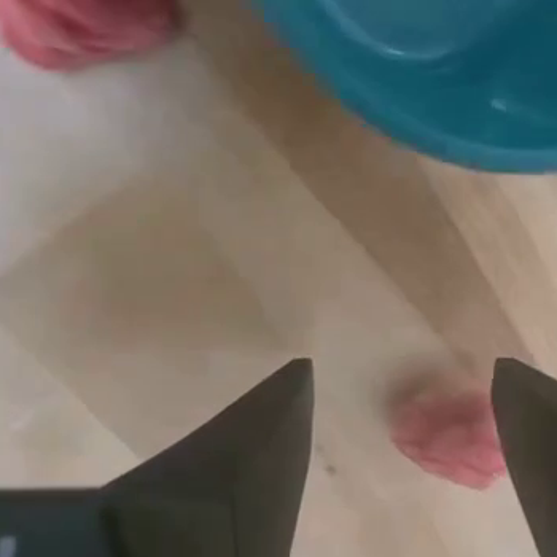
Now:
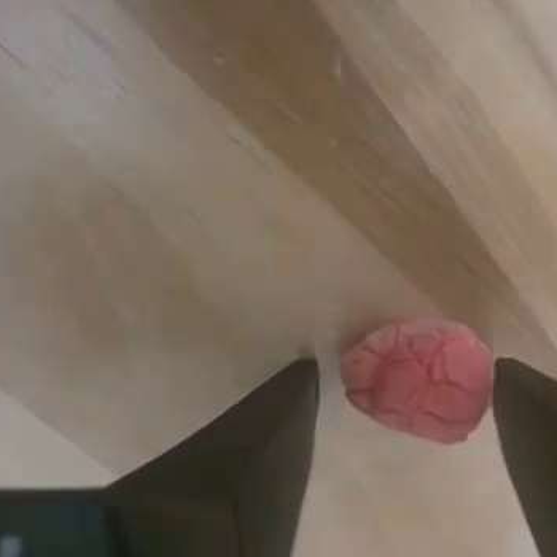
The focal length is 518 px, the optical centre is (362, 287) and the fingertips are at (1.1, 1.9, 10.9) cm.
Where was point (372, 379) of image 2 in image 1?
[421, 434]
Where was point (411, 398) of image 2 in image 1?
[453, 452]
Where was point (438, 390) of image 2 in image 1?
[475, 447]
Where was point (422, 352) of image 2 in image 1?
[464, 416]
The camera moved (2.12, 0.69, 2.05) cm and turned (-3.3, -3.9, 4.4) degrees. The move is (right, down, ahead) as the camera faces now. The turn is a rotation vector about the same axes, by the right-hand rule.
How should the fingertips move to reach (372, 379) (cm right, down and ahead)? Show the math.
Match in image 1: (421, 434)
Lens distortion: small
Corrected for the turn = (421, 434) rotated by (3.3, 3.9, -4.4) degrees = (466, 397)
Parallax in x = 466 - 372 = 94 px
Pixels from centre = 466 - 362 = 104 px
Depth = (focal length · move right - pixels from centre · move ahead) / parallax = (518 · 2.12 - 104 · 2.05) / 94 = (1098.16 - 213.2) / 94 = 884.96 / 94 = 9.4 cm
Right of the camera = (x - centre x) · depth / focal length = (372 - 362) · 9.4 / 518 = 0.2 cm
Down from the camera = (y - centre y) · depth / focal length = (379 - 287) · 9.4 / 518 = 1.7 cm
From the fingertips = (right, down, depth) - fingertips = (0.2, 1.7, 9.4) - (1.1, 1.9, 10.9) = (-0.9, -0.2, -1.5) cm
Between the fingers? yes
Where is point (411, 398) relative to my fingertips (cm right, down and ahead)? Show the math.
Match in image 1: (453, 452)
Lens distortion: small
Corrected for the turn = (453, 452) rotated by (3.3, 3.9, -4.4) degrees = (499, 413)
Parallax in x = 499 - 411 = 88 px
Pixels from centre = 499 - 362 = 137 px
Depth = (focal length · move right - pixels from centre · move ahead) / parallax = (518 · 2.12 - 137 · 2.05) / 88 = (1098.16 - 280.85) / 88 = 817.31 / 88 = 9.3 cm
Right of the camera = (x - centre x) · depth / focal length = (411 - 362) · 9.3 / 518 = 0.9 cm
Down from the camera = (y - centre y) · depth / focal length = (398 - 287) · 9.3 / 518 = 2.0 cm
From the fingertips = (right, down, depth) - fingertips = (0.9, 2.0, 9.3) - (1.1, 1.9, 10.9) = (-0.2, 0.1, -1.6) cm
Between the fingers? yes
